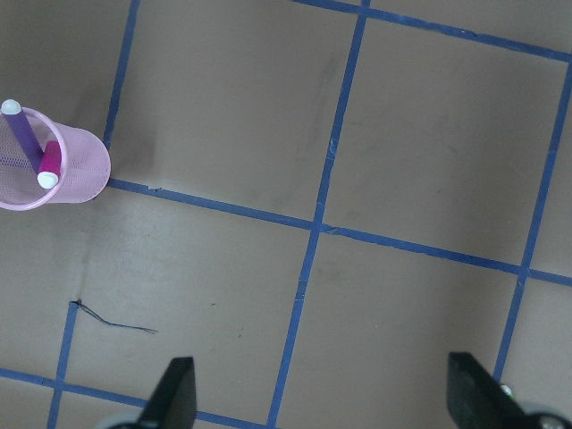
How far is point column 387, row 343 from where the picture was taken? Use inches. A rough figure will do.
=> 18 inches
I want to know how far point column 211, row 105 is from point column 320, row 256. Use inches. A rough figure will do.
=> 8 inches
Work out how far point column 344, row 100 is from point column 214, row 285. Use inches. A rough figure will do.
=> 10 inches
How far back from the lens is point column 320, row 256? Use inches. A rough figure will do.
=> 18 inches
Would point column 415, row 295 be more than 50 inches from the camera in this shot?
=> No
